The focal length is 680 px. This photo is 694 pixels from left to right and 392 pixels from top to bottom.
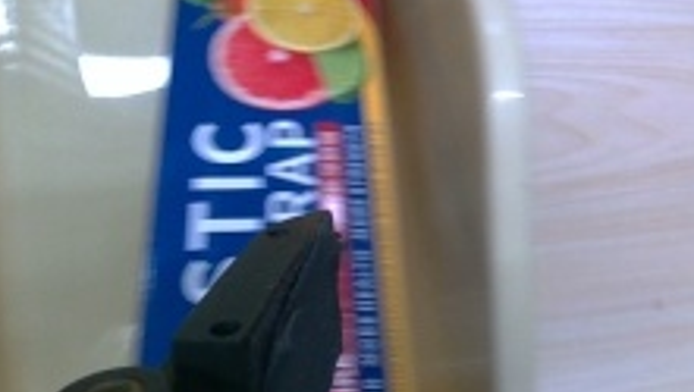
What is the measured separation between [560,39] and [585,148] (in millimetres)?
53

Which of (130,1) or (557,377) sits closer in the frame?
(130,1)

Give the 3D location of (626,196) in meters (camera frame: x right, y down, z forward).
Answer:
(0.137, 0.000, 0.318)

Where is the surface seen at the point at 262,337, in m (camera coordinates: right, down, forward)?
(-0.009, 0.015, 0.074)

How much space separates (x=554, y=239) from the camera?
31.4 cm

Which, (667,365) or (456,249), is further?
(667,365)

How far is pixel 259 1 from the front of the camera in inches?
7.30

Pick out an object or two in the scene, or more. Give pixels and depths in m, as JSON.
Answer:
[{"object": "box", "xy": [268, 123], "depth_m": 0.176}]

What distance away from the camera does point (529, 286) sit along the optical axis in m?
0.149

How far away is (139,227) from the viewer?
0.284 meters

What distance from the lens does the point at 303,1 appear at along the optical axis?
0.186 meters

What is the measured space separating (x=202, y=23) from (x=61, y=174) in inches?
4.88

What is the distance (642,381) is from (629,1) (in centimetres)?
19.0

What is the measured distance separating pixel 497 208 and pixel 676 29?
0.749ft

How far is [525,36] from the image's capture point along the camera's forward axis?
305mm

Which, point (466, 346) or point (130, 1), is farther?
point (130, 1)

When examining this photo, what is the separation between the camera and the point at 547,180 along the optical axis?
1.021 feet

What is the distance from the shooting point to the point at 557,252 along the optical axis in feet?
1.032
